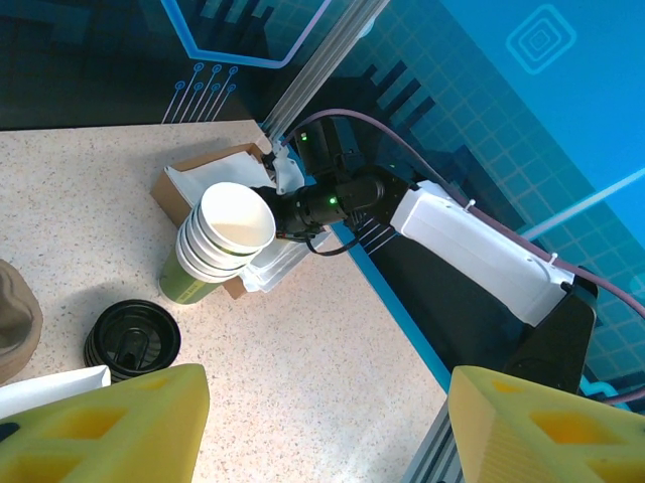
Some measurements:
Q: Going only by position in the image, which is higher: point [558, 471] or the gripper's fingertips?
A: the gripper's fingertips
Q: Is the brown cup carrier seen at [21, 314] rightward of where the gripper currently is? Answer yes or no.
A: no
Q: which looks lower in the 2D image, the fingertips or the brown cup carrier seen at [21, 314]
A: the fingertips
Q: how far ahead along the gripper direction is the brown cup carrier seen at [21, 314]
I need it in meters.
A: approximately 0.195 m
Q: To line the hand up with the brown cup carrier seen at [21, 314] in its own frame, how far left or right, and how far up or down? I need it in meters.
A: left: 0.263 m and down: 0.135 m
